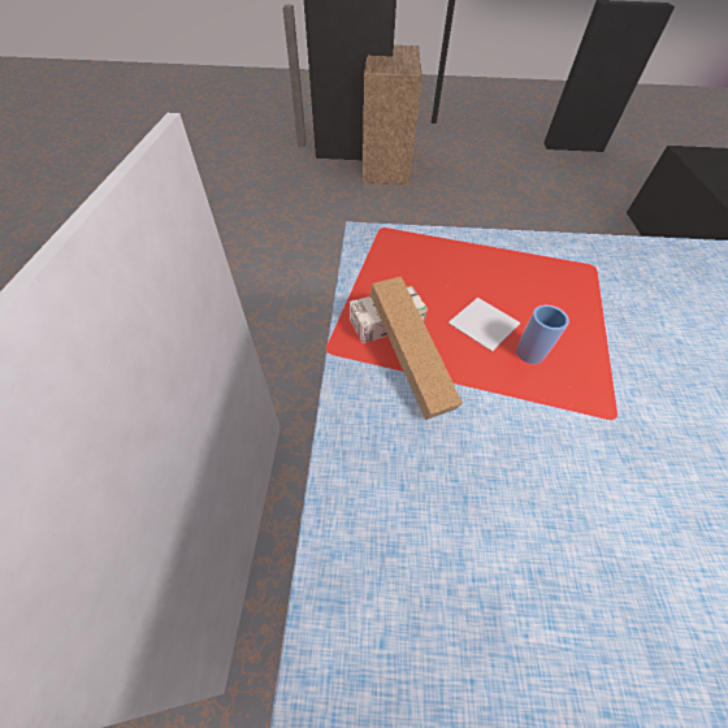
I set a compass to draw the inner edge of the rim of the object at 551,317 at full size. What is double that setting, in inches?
1.5 in
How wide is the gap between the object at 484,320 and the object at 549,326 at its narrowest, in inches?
0.8 in
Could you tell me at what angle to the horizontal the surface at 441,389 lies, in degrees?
14°
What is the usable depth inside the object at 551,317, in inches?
2.8 in
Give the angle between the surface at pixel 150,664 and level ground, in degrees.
90°
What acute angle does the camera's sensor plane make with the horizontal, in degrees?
37°
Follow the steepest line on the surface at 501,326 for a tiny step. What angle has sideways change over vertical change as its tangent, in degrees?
90°
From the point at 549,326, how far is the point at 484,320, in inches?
4.7 in
